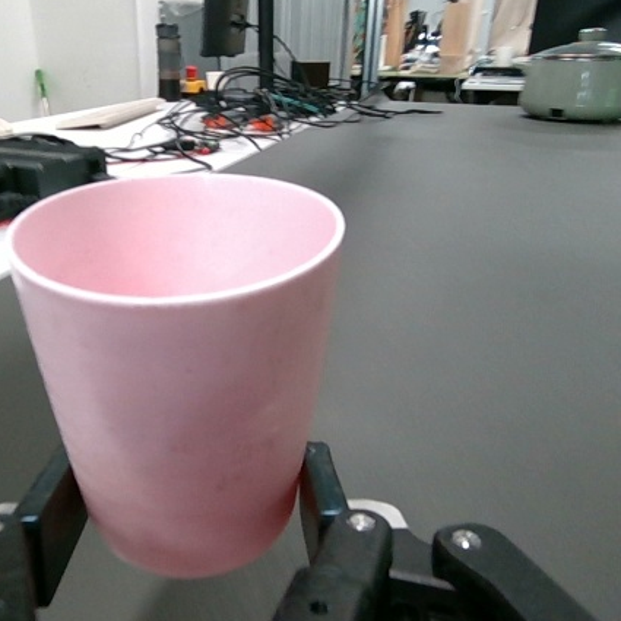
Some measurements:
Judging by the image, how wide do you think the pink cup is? 5.6 centimeters
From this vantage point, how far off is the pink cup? 9.8 centimeters
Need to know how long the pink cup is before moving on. 9.9 centimeters
